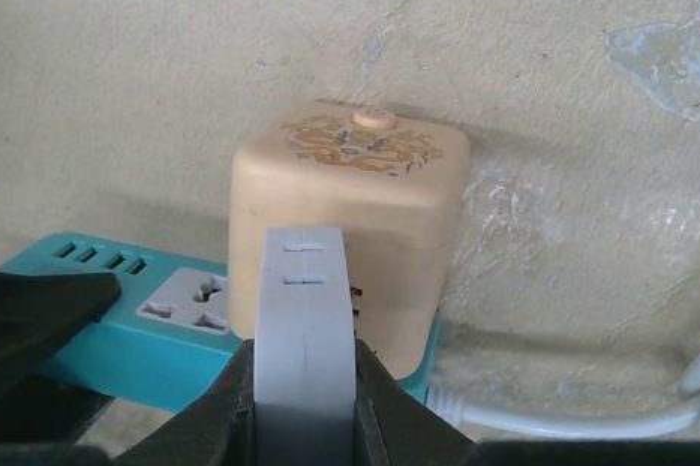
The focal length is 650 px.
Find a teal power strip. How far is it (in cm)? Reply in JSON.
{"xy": [150, 355], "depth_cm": 20.8}
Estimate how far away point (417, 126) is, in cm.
18.8
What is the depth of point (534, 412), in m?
0.225
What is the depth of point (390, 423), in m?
0.091
